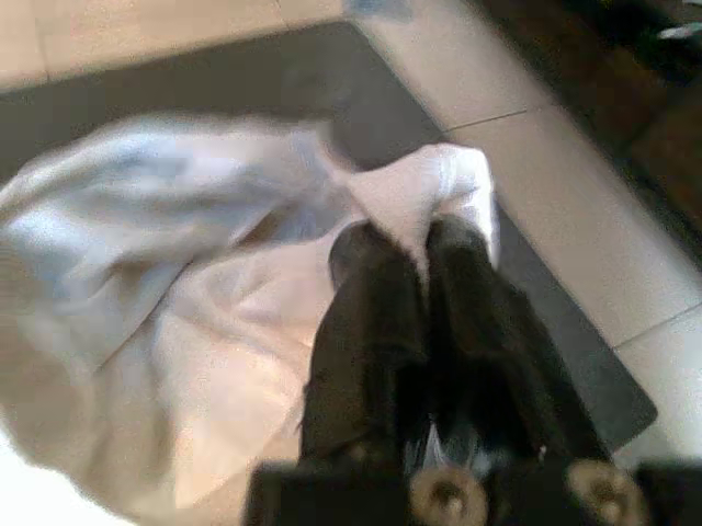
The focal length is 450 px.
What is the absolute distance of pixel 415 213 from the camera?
0.08m

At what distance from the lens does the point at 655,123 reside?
86.5 centimetres

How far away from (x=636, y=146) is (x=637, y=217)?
0.18 metres

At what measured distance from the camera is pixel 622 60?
35.29 inches

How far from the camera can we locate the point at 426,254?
75mm

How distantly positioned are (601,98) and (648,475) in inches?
41.49

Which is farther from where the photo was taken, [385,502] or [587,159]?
[587,159]

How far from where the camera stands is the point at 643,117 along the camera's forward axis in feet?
2.88

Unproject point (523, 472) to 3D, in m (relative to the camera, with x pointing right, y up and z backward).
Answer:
(0.024, -0.030, -0.061)

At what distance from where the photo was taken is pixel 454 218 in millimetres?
78

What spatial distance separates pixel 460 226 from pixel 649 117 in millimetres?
1017

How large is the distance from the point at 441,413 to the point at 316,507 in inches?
1.00

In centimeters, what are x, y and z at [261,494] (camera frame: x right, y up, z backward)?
(-1.2, -3.1, -5.7)

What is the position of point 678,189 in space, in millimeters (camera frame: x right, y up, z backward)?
(643, 136, -869)

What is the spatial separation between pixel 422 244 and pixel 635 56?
3.456ft

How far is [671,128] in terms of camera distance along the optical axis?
853 millimetres

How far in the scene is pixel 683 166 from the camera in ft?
2.79

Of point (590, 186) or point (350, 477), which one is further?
point (590, 186)

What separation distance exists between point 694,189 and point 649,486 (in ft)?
3.35

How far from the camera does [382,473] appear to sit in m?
0.06

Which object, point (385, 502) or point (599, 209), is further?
point (599, 209)
